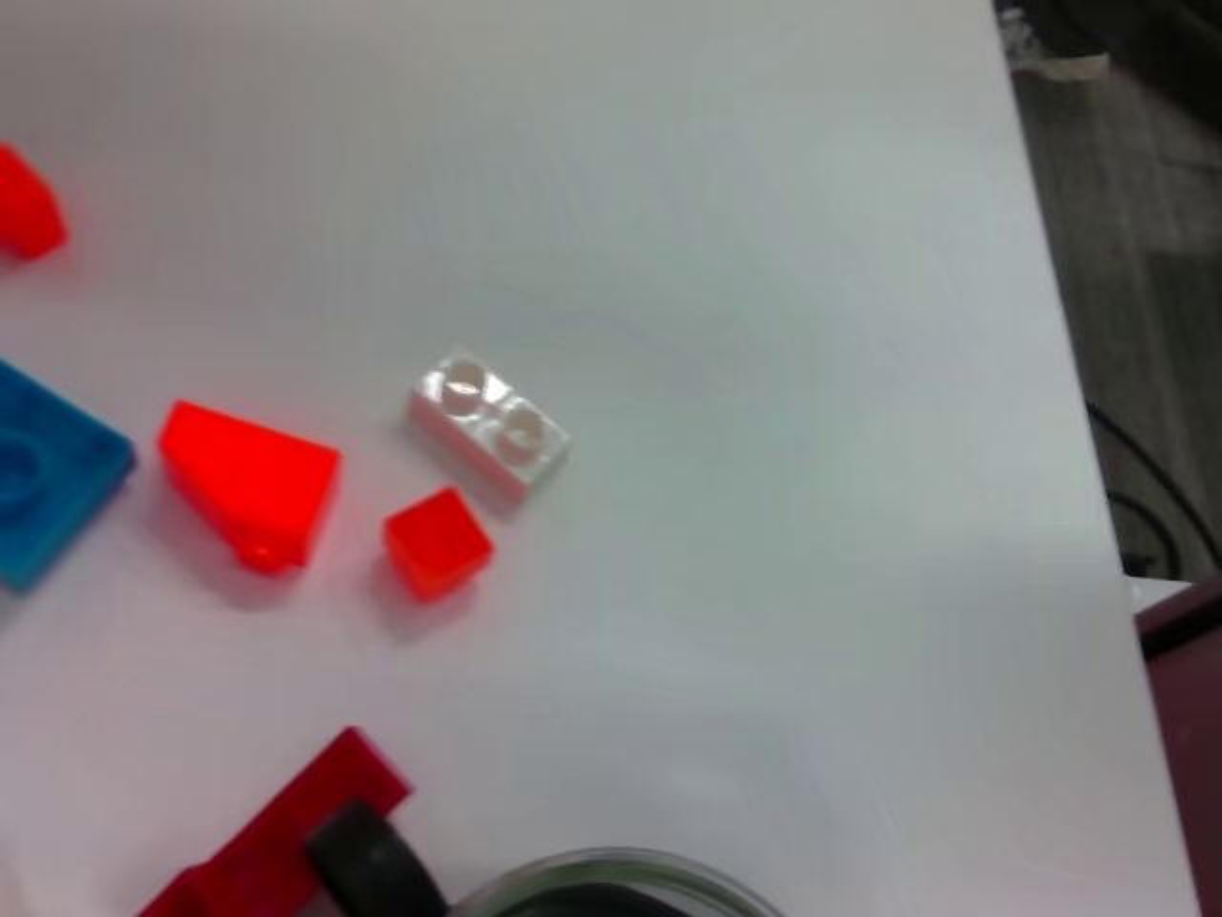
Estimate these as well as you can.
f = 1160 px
1. is the small red cube @ (436,545) too wide for a gripper opening of 3.9 centimeters? Yes or no?
No
2. From what you can see, is the white brick @ (491,423) too wide to fit between fingers opened to 3 centimeters? Yes or no?
No
3. Tell me the move, in the camera's own directions (left/right, up/down, forward/back), that brings the small red cube @ (436,545) to where the white brick @ (491,423) is. Answer in cm.
0.9 centimeters right, 2.4 centimeters up, 1.7 centimeters forward
